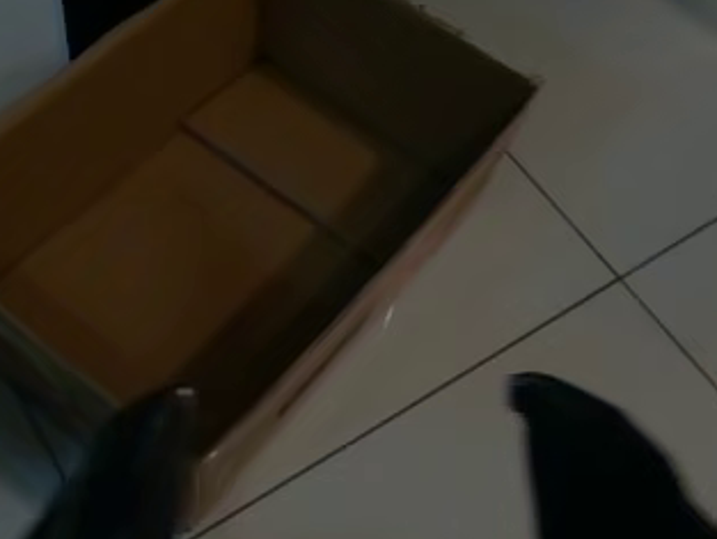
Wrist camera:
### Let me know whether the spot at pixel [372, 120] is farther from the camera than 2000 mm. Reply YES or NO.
NO

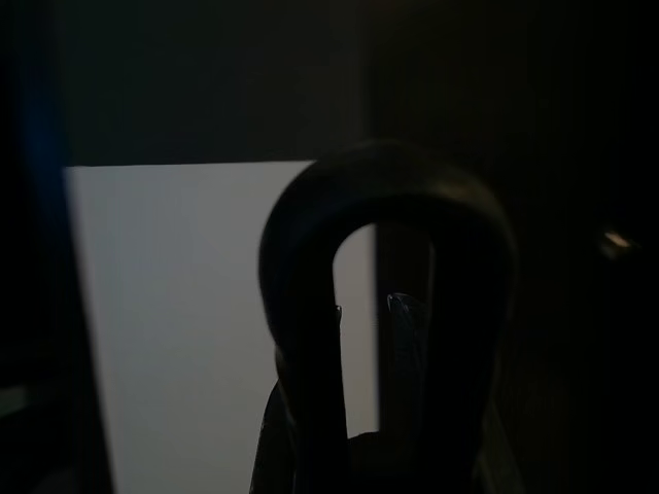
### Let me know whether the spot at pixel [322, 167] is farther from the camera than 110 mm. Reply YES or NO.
NO

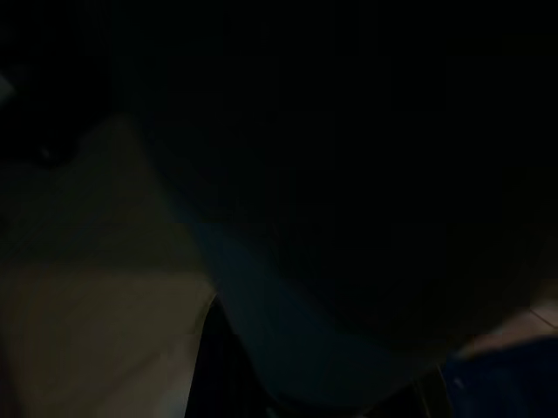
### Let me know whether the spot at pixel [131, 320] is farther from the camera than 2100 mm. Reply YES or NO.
NO

